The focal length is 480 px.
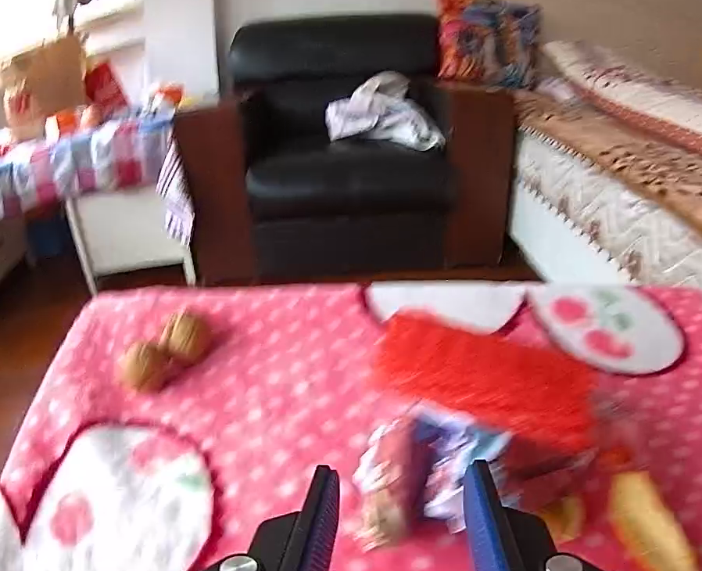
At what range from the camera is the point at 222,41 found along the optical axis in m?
1.673

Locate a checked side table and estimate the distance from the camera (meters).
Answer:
[32,175], 1.183 meters

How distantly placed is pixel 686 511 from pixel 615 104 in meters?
1.241

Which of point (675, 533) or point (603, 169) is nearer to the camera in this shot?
point (675, 533)

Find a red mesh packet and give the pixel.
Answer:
[478,371]

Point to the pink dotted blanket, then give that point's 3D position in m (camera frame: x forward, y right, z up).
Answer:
(259, 402), at (0.272, -0.054, -0.067)

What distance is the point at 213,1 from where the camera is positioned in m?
1.536

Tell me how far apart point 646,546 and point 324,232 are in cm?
119.1

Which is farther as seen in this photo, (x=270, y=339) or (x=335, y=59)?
(x=335, y=59)

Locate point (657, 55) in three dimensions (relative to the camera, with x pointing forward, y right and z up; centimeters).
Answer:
(159.7, 126.3, 105.2)

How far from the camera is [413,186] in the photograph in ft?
4.100

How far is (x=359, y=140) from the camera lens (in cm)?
136.2

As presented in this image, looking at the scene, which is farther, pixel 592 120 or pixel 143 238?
pixel 143 238

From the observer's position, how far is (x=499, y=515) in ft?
0.286

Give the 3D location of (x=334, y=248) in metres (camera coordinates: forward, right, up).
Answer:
(1.334, -0.045, 0.103)

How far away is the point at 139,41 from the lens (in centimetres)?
164.1

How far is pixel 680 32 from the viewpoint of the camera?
60.97 inches

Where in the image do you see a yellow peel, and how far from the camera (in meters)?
(650,535), 0.163 meters

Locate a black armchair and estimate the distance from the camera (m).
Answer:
(345,152), 1.292 m

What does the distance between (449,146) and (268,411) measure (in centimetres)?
110.1

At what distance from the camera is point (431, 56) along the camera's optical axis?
153.3cm

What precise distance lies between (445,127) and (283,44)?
2.340 ft
